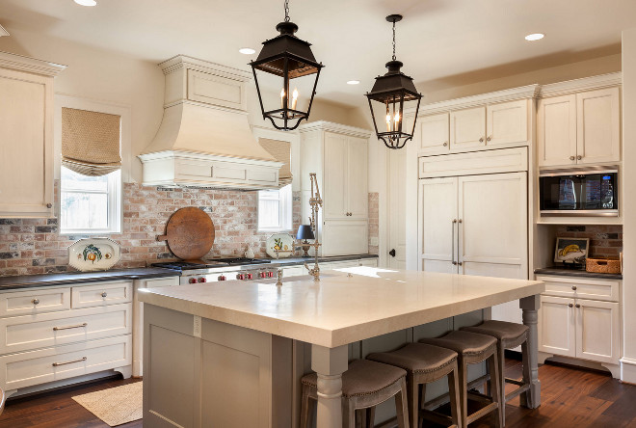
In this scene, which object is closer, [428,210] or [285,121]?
[285,121]

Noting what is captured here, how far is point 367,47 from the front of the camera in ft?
15.0

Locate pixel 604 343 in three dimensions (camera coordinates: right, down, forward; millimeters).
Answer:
(2537, 1147, 4398)

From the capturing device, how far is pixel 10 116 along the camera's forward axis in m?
3.78

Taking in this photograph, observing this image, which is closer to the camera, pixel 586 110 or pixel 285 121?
pixel 285 121

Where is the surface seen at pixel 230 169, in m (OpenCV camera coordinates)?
(-0.88, -0.45, 5.00)

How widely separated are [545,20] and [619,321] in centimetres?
263

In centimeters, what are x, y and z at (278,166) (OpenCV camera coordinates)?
(-44, -53, 548)

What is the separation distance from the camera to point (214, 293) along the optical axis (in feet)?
9.21

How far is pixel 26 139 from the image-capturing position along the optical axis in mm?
3861

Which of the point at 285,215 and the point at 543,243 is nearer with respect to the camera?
the point at 543,243

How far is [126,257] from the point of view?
15.5 ft

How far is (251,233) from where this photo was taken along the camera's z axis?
5.80 meters

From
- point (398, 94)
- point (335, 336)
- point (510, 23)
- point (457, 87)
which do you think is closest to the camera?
point (335, 336)

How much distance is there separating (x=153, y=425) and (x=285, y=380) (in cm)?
112

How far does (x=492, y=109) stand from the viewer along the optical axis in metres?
5.12

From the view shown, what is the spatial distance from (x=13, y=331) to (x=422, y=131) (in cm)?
438

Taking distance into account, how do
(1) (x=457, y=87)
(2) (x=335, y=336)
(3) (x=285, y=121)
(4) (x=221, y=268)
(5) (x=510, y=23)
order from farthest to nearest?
(1) (x=457, y=87)
(4) (x=221, y=268)
(5) (x=510, y=23)
(3) (x=285, y=121)
(2) (x=335, y=336)

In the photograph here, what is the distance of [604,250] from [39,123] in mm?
5193

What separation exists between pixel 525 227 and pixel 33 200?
14.4 feet

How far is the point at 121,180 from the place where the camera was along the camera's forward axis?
15.5 feet

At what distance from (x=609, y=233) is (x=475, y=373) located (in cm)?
219

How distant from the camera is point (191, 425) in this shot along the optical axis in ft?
8.73
